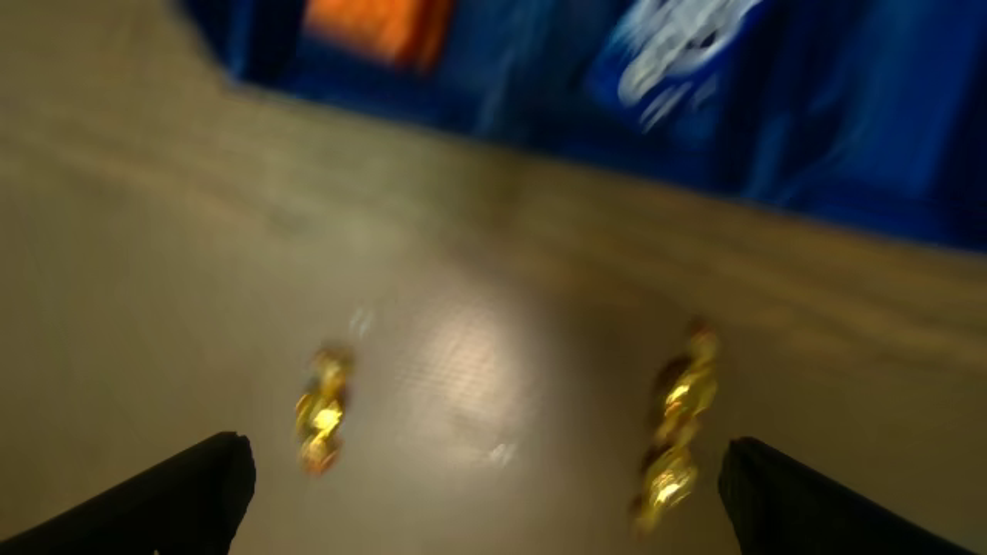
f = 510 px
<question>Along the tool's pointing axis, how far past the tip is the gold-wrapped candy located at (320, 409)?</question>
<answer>10.8 cm from the fingertips.</answer>
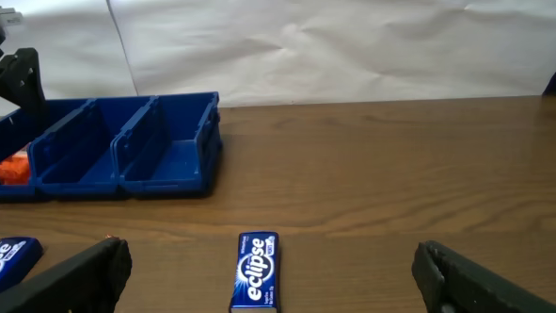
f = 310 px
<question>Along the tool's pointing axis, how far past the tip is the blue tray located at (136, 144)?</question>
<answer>27.0 cm from the fingertips.</answer>
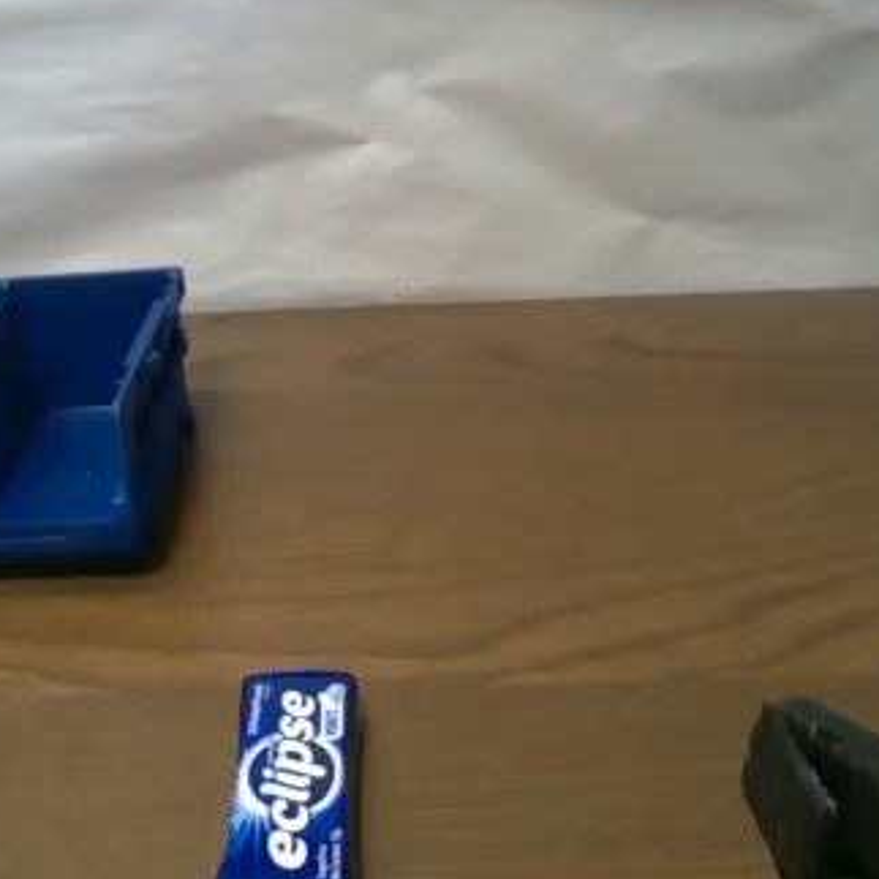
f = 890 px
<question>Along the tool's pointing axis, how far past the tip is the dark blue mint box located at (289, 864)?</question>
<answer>8.2 cm from the fingertips.</answer>
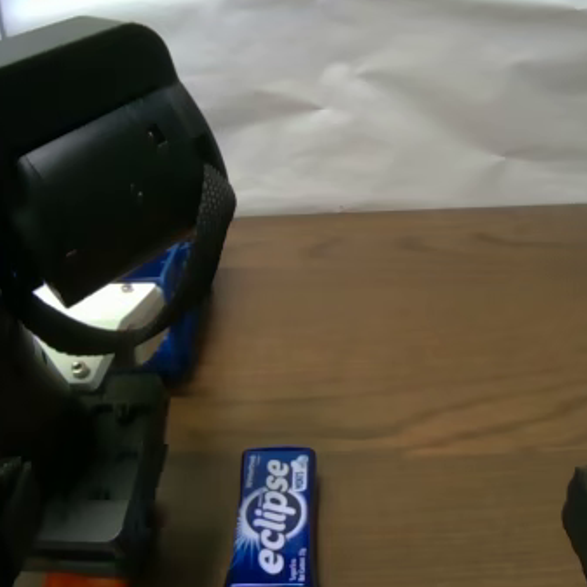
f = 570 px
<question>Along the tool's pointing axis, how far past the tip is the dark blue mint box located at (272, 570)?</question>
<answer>8.3 cm from the fingertips.</answer>
